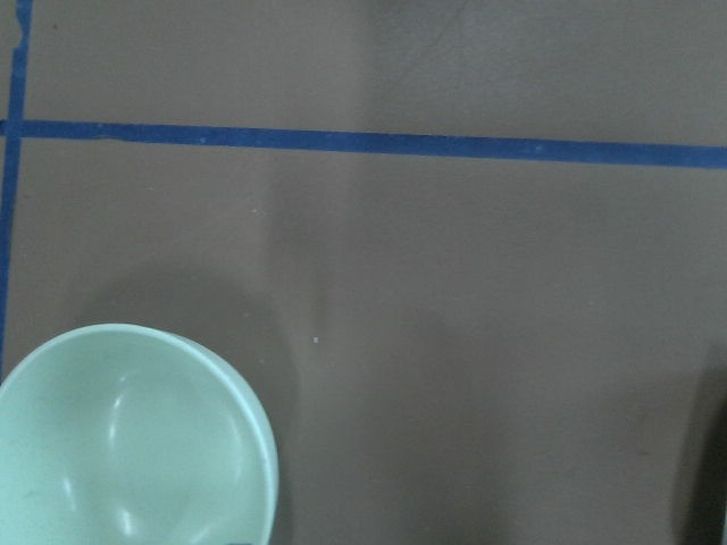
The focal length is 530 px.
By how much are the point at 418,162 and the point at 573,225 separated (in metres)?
0.079

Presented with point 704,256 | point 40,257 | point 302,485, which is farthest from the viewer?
point 40,257

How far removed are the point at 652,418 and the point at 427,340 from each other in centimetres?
10.8

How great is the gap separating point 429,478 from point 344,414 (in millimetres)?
51

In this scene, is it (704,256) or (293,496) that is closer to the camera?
(704,256)

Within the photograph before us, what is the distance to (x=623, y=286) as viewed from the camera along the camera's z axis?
0.243 metres

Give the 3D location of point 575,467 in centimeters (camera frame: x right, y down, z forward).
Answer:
(9.8, 9.1, 24.4)

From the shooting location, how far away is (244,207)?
271 millimetres

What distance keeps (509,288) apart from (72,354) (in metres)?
0.209

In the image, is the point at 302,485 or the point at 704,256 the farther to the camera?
the point at 302,485

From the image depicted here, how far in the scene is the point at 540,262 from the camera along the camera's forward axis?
248 mm

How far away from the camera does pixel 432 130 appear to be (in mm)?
256

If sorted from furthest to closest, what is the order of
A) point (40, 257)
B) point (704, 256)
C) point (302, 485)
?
point (40, 257)
point (302, 485)
point (704, 256)

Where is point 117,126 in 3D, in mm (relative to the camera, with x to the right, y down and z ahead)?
(-133, -78, 283)

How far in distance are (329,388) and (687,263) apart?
0.177m

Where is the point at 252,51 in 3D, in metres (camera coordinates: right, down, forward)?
(-0.058, -0.113, 0.270)

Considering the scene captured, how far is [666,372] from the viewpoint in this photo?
0.239m

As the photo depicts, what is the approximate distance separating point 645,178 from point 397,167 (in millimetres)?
115

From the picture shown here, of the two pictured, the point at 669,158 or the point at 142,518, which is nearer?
the point at 669,158

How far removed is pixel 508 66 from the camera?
0.251 meters

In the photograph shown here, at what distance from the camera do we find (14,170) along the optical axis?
293 millimetres

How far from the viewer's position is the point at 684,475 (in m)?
0.237

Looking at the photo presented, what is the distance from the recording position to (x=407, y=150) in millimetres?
258
